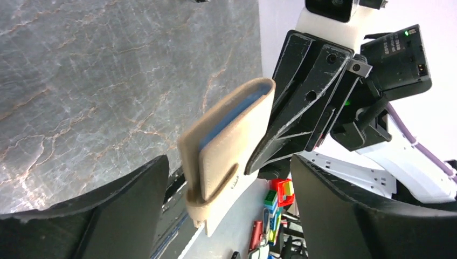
Query: Find the left/right offset of the card holder at 217,144 relative to the tips of the gripper. [millimetres] No need to be exact. Say it as you would aloud.
Result: Left: five millimetres.
